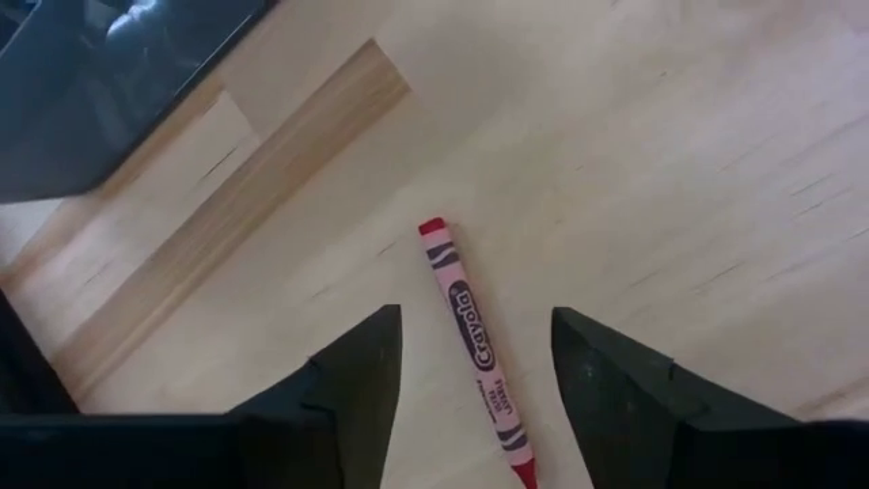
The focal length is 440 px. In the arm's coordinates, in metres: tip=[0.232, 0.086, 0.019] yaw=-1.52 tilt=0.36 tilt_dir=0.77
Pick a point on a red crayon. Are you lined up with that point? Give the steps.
Red crayon: pixel (441, 251)
Going straight down, the gripper lands at: (494, 302)
Offset right in the image ≈ -0.016 m
Offset up in the image ≈ 0.016 m
Image right, in the arm's axes = (cos(yaw), sin(yaw)) = (cos(-1.52), sin(-1.52)) = (0.051, -0.999)
Image up, in the arm's axes = (-sin(yaw), cos(yaw)) = (0.999, 0.051)
Move = offset right × image right + offset up × image up = -0.016 × (0.051, -0.999) + 0.016 × (0.999, 0.051) = (0.015, 0.017) m
Goal = tip + move = (0.232, 0.086) + (0.015, 0.017) = (0.247, 0.103) m
Distance to move = √(0.015² + 0.017²) = 0.023 m
Lined up (within 0.02 m)? 0.023 ≥ 0.02, so no
